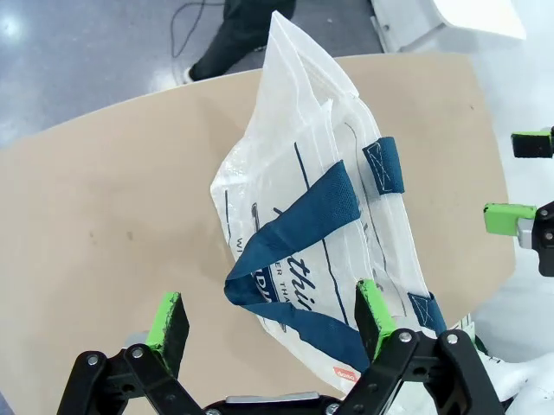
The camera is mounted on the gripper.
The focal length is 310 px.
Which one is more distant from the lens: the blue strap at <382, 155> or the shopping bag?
shopping bag

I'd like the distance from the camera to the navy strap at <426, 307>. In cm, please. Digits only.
20.6

